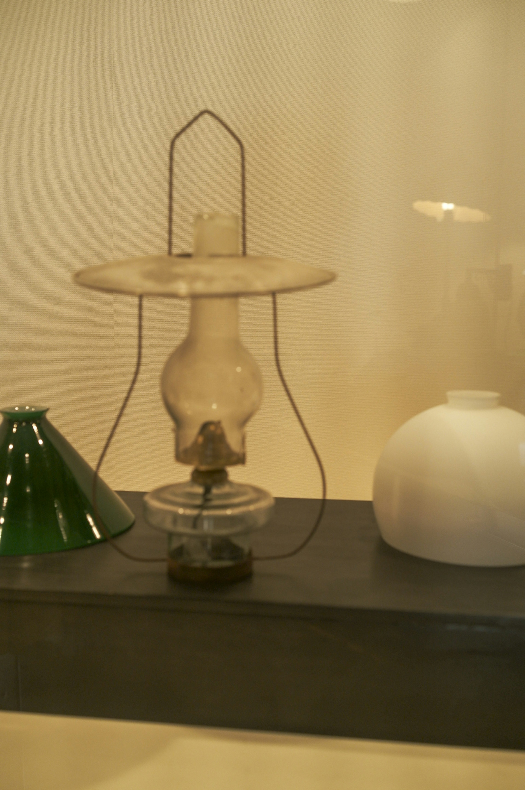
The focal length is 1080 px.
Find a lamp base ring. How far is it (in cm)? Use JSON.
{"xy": [210, 571], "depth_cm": 100.3}
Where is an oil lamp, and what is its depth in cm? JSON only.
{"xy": [209, 381], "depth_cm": 101.3}
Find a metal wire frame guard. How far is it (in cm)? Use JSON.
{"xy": [139, 362], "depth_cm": 102.7}
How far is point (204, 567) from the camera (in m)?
1.002
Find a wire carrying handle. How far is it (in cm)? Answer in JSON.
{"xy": [170, 176], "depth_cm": 104.7}
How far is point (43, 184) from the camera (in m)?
1.322
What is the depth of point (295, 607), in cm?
96.3
